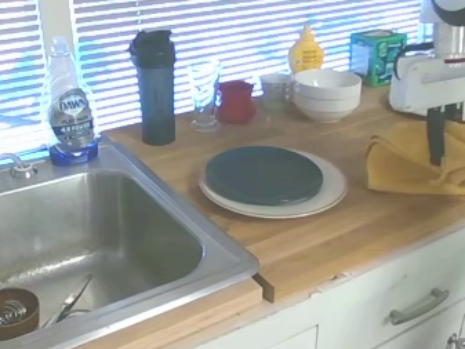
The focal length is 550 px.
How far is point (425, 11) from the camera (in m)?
0.81
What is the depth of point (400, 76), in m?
0.80
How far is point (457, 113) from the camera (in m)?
0.86
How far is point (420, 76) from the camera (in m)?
0.81
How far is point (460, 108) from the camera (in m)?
0.86
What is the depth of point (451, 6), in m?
0.68
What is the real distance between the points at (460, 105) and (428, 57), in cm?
11.1
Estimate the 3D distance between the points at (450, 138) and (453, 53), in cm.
14.4
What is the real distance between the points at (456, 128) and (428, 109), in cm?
5.8
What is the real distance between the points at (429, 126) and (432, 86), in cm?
7.8
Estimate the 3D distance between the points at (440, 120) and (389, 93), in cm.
9.9
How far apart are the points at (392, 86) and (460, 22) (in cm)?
14.5
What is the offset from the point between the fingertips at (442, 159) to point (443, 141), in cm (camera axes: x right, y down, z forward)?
-0.9, -2.8, -2.3
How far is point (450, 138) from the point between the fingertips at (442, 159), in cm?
3.8
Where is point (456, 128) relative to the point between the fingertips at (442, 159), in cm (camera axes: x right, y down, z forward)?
1.3, -4.8, -1.9
